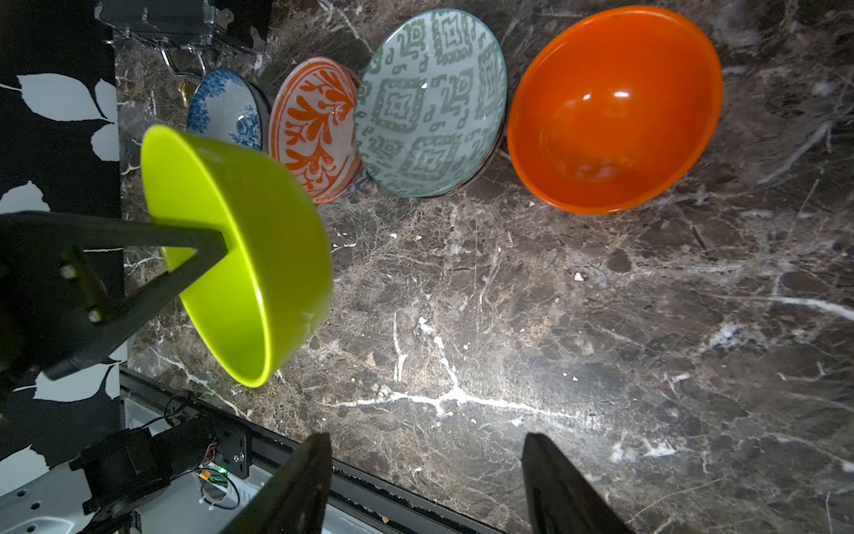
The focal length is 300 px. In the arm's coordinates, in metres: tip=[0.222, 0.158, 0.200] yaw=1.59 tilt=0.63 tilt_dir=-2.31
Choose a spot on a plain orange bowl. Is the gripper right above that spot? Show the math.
Plain orange bowl: pixel (615, 112)
Going straight down, the gripper lands at: (525, 327)
Offset right in the picture ≈ 0.061 m
Offset up in the picture ≈ 0.154 m
Picture right, in the arm's axes = (cos(yaw), sin(yaw)) = (cos(1.59), sin(1.59)) = (-0.019, 1.000)
Picture up, in the arm's axes = (-sin(yaw), cos(yaw)) = (-1.000, -0.019)
Move = offset right * picture right + offset up * picture up = 0.061 * (-0.019, 1.000) + 0.154 * (-1.000, -0.019) = (-0.155, 0.058) m
Goal = tip + move = (0.222, 0.158) + (-0.155, 0.058) = (0.067, 0.216) m
Length of the move = sqrt((-0.155)^2 + 0.058^2) = 0.165 m
Lined up (within 0.02 m)? 0.165 >= 0.02, so no
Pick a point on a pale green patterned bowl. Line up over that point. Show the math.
Pale green patterned bowl: pixel (431, 99)
Going straight down, the gripper lands at: (525, 327)
Offset right in the picture ≈ -0.075 m
Offset up in the picture ≈ 0.182 m
Picture right, in the arm's axes = (cos(yaw), sin(yaw)) = (cos(1.59), sin(1.59)) = (-0.019, 1.000)
Picture up, in the arm's axes = (-sin(yaw), cos(yaw)) = (-1.000, -0.019)
Move = offset right * picture right + offset up * picture up = -0.075 * (-0.019, 1.000) + 0.182 * (-1.000, -0.019) = (-0.181, -0.078) m
Goal = tip + move = (0.222, 0.158) + (-0.181, -0.078) = (0.041, 0.080) m
Length of the move = sqrt((-0.181)^2 + (-0.078)^2) = 0.197 m
Lined up before moving (within 0.02 m)? 0.197 >= 0.02, so no
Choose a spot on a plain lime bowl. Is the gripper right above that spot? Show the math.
Plain lime bowl: pixel (211, 173)
Going straight down, the gripper lands at: (525, 327)
Offset right in the picture ≈ -0.096 m
Offset up in the picture ≈ 0.088 m
Picture right, in the arm's axes = (cos(yaw), sin(yaw)) = (cos(1.59), sin(1.59)) = (-0.019, 1.000)
Picture up, in the arm's axes = (-sin(yaw), cos(yaw)) = (-1.000, -0.019)
Move = offset right * picture right + offset up * picture up = -0.096 * (-0.019, 1.000) + 0.088 * (-1.000, -0.019) = (-0.086, -0.098) m
Goal = tip + move = (0.222, 0.158) + (-0.086, -0.098) = (0.136, 0.060) m
Length of the move = sqrt((-0.086)^2 + (-0.098)^2) = 0.130 m
Lined up (within 0.02 m)? 0.130 >= 0.02, so no
